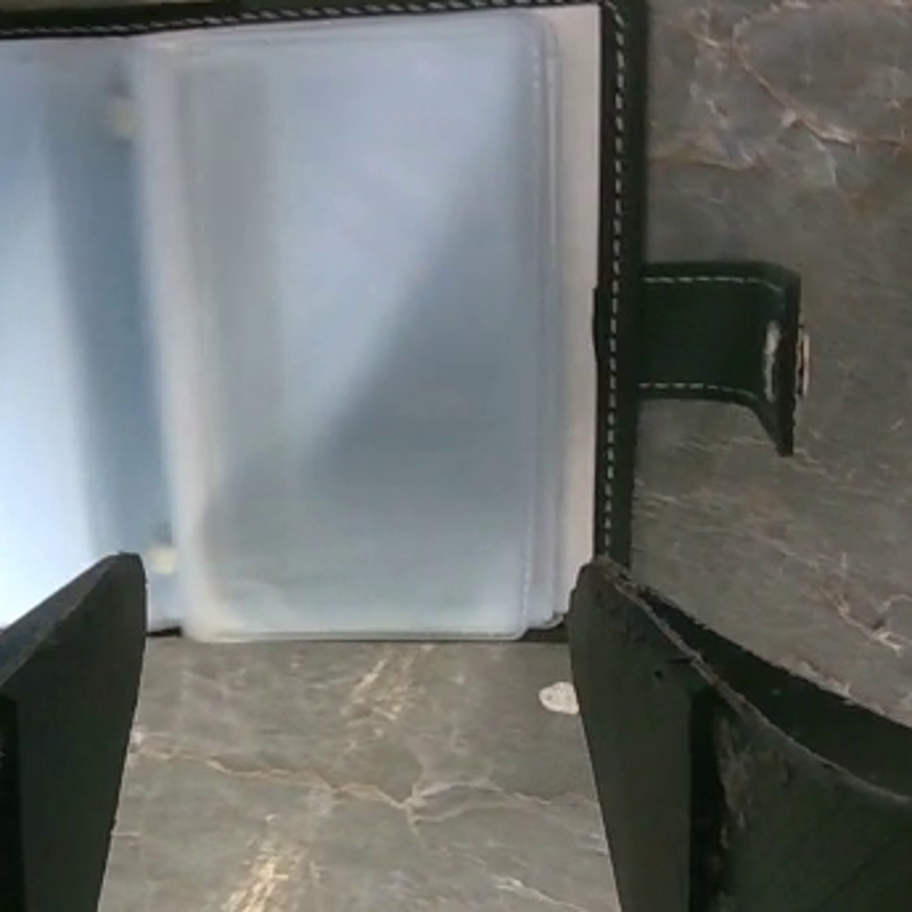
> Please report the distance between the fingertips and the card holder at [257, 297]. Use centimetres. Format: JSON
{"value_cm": 4.7}
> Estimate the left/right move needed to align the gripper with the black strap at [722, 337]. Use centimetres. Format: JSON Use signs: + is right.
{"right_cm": 5.8}
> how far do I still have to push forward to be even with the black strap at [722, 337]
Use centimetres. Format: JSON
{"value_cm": 3.5}
